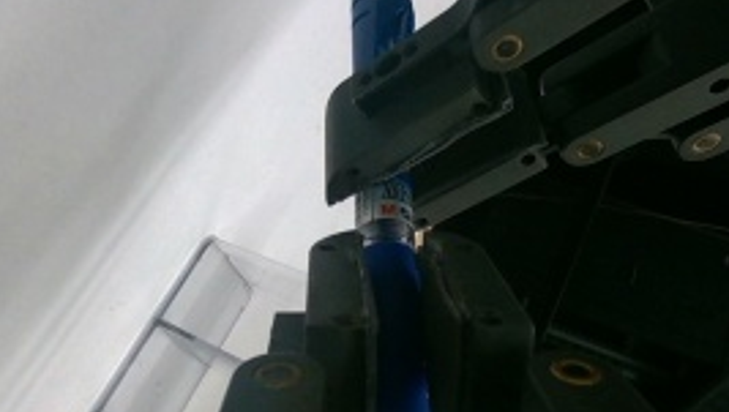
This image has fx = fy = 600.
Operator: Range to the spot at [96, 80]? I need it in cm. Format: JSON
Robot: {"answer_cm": 17.4}
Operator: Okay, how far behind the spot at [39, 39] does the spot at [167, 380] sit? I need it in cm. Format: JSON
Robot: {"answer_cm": 6.8}
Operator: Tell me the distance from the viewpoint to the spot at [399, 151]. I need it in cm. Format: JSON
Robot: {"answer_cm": 9.6}
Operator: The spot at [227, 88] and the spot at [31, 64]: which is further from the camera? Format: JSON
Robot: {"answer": "spot at [227, 88]"}
